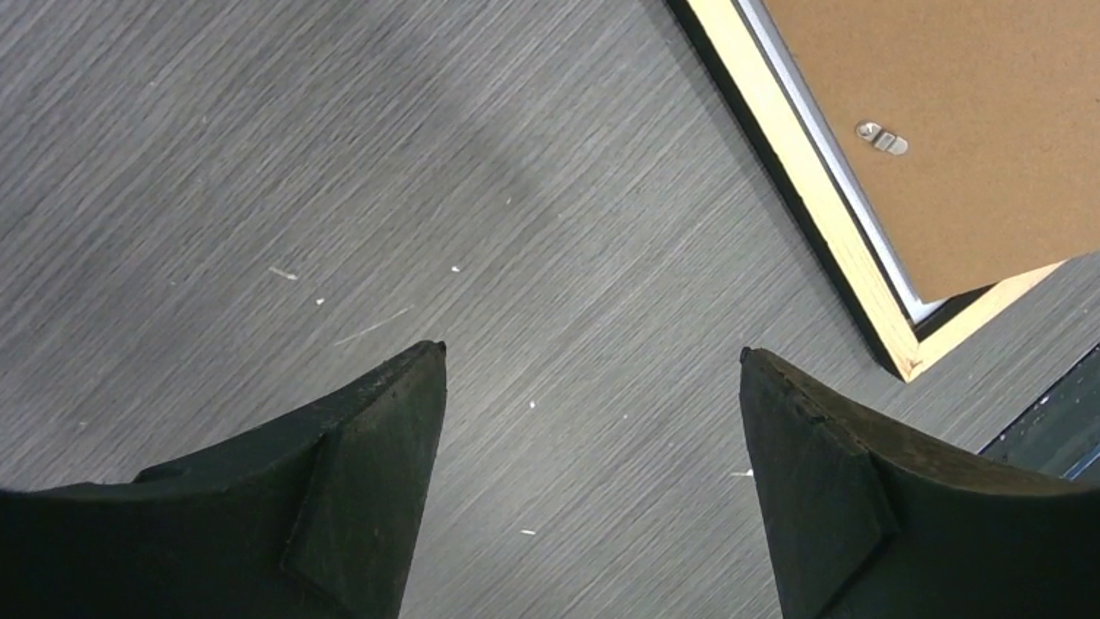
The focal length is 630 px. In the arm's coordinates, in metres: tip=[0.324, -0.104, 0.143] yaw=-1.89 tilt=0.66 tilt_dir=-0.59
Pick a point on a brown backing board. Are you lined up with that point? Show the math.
Brown backing board: at (1017, 40)
Where the gripper would land, going straight down: (535, 248)
Gap right in the image ≈ 0.165 m
Gap up in the image ≈ 0.081 m
Image right, in the arm's axes = (cos(yaw), sin(yaw)) = (cos(-1.89), sin(-1.89)) = (-0.314, -0.949)
Image up, in the arm's axes = (-sin(yaw), cos(yaw)) = (0.949, -0.314)
Move = gap right * image right + gap up * image up = 0.165 * (-0.314, -0.949) + 0.081 * (0.949, -0.314) = (0.025, -0.182) m
Goal = tip + move = (0.324, -0.104) + (0.025, -0.182) = (0.349, -0.286) m
Distance to move = sqrt(0.025^2 + (-0.182)^2) = 0.184 m
Lined up (within 0.02 m)? 0.184 >= 0.02, so no
